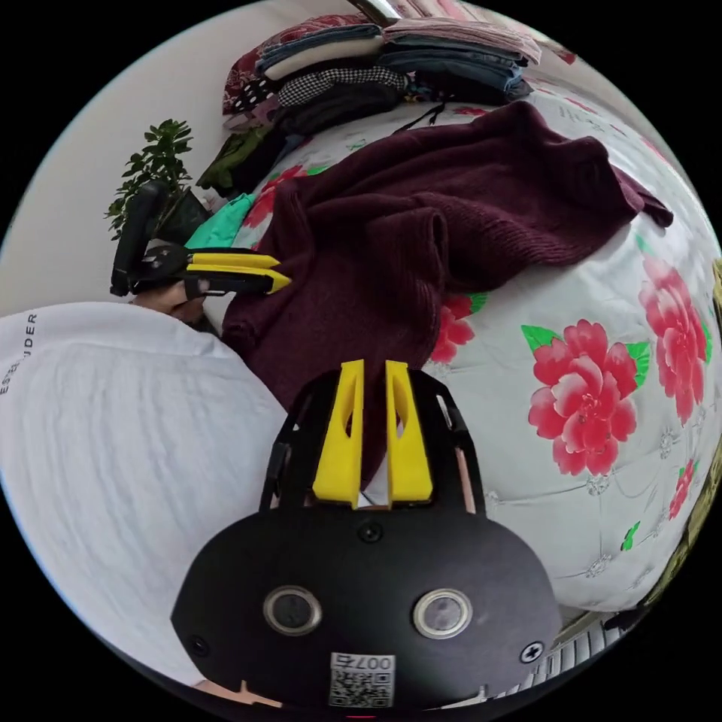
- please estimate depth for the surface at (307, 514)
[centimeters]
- 4.9 cm or so.
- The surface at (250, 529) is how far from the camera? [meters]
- About 0.044 m from the camera.
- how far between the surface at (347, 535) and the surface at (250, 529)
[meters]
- My estimate is 0.027 m.
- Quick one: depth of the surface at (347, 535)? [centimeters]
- The camera is 4.4 cm from the surface at (347, 535).
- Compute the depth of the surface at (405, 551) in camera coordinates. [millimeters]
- Roughly 40 mm.
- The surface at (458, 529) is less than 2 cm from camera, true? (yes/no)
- No
